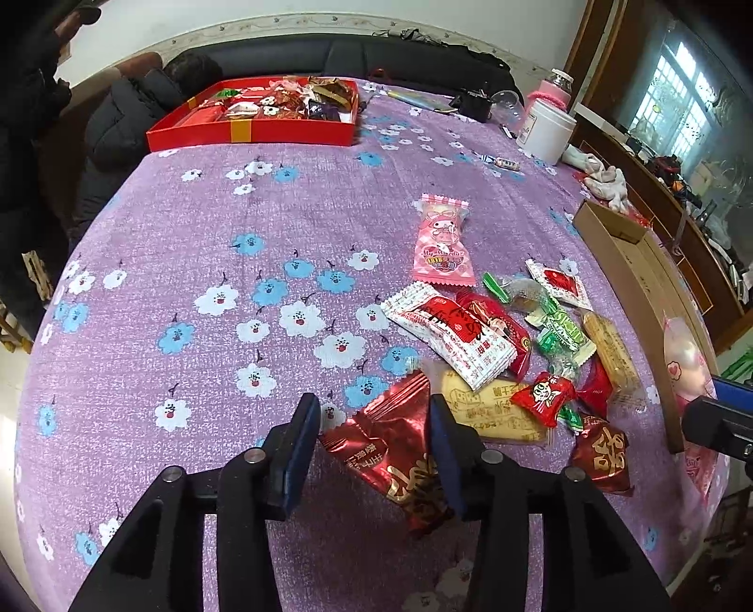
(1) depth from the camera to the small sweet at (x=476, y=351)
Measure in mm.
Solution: Close to 142 mm.
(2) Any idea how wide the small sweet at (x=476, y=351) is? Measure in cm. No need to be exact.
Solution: I'd say 3 cm.
